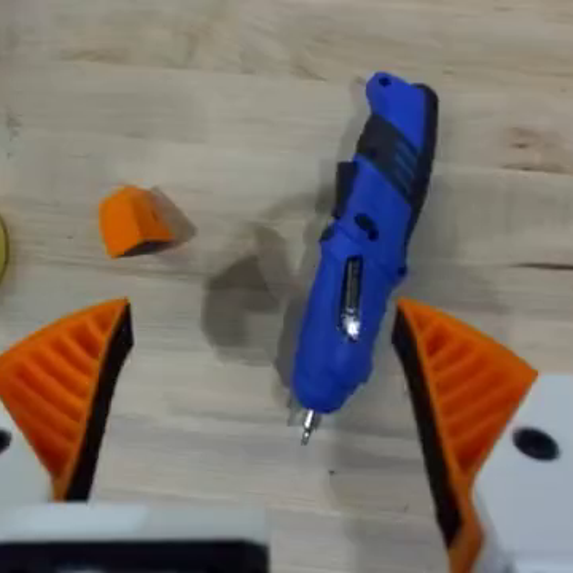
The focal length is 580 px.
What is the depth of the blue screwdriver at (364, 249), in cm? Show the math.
Physical span ≈ 20.1 cm
Edge pixels: (324, 412), (406, 83)
Span in pixels = √((406 - 324)² + (412 - 83)²) = 339 px
Distance = focal length · physical span / span in pixels = 580 · 20.1 / 339 = 34.4 cm
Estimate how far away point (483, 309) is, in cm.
38.0
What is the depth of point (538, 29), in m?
0.365
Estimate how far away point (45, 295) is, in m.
0.398
